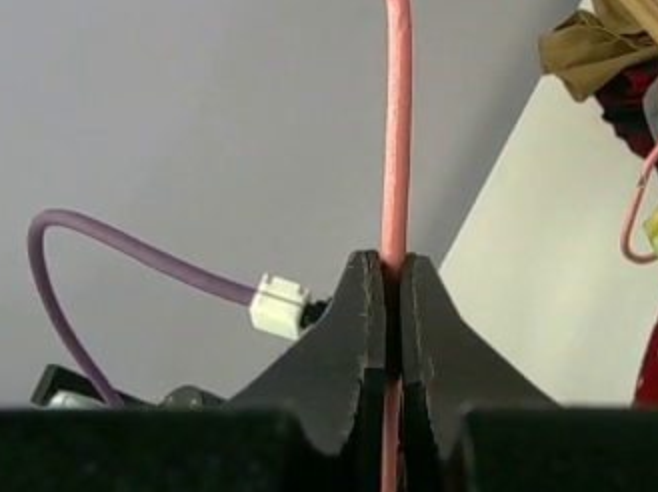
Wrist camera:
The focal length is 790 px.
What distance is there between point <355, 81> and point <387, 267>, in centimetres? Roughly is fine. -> A straight line from point <355, 81> to point <387, 267> would be 88 cm long.
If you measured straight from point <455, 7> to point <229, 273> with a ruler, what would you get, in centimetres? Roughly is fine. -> Straight-line distance, point <455, 7> to point <229, 273>: 46 cm.
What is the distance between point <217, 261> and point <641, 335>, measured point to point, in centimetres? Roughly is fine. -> The straight-line distance between point <217, 261> and point <641, 335> is 49 cm.
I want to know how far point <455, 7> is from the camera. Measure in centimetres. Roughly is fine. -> The z-distance from the camera to point <455, 7> is 103 cm.
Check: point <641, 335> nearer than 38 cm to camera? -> no
